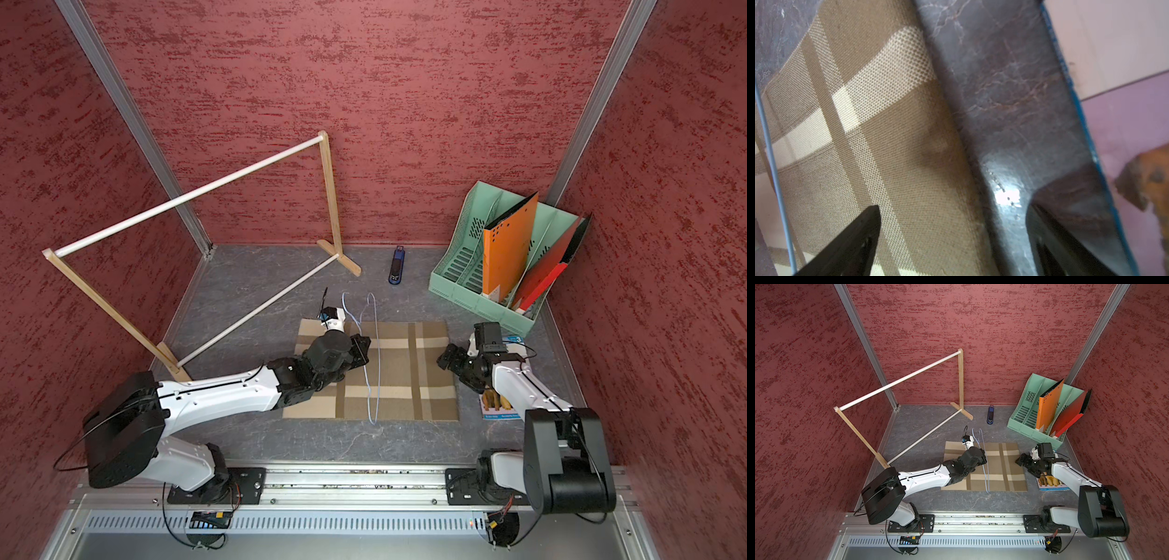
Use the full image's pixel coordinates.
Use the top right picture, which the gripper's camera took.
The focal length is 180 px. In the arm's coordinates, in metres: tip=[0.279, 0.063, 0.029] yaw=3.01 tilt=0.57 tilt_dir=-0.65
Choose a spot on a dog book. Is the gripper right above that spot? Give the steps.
Dog book: pixel (1138, 98)
Spot straight below the gripper: (961, 204)
Offset right in the image ≈ 0.067 m
Offset up in the image ≈ 0.062 m
Image right, in the arm's axes = (cos(yaw), sin(yaw)) = (cos(3.01), sin(3.01)) = (-0.991, 0.131)
Image up, in the arm's axes = (-sin(yaw), cos(yaw)) = (-0.131, -0.991)
Move = offset right × image right + offset up × image up = 0.067 × (-0.991, 0.131) + 0.062 × (-0.131, -0.991) = (-0.075, -0.053) m
Goal = tip + move = (0.279, 0.063) + (-0.075, -0.053) = (0.204, 0.010) m
Distance to move = √((-0.075)² + (-0.053)²) = 0.092 m
Lined up (within 0.02 m)? 0.092 ≥ 0.02, so no
